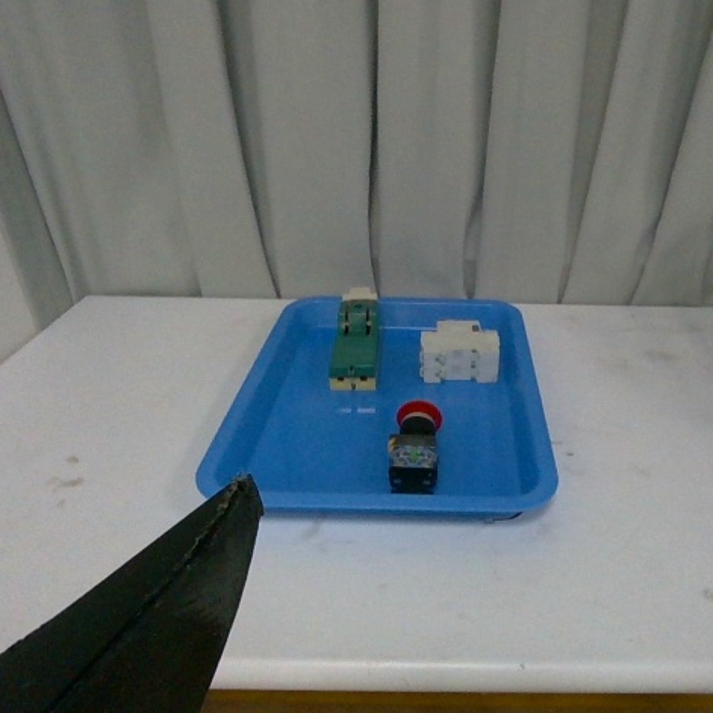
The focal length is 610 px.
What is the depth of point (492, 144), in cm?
62.0
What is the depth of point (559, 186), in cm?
66.1
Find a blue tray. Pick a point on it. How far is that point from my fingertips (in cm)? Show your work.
Where the fingertips would meet: pixel (492, 486), depth ≈ 10.2 cm
Blue tray: pixel (291, 448), depth ≈ 50.8 cm
Forward = object depth - fingertip depth = 50.8 - 10.2 = 40.6 cm
Right of the fingertips ≈ -13.4 cm
Down from the fingertips ≈ 5.4 cm
Straight-line distance = sqrt(forward^2 + right^2 + down^2) = sqrt(40.6^2 + (-13.4)^2 + 5.4^2) = 43.1 cm
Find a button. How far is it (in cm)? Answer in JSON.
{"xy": [414, 448], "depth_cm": 45.6}
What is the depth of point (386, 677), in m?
0.341
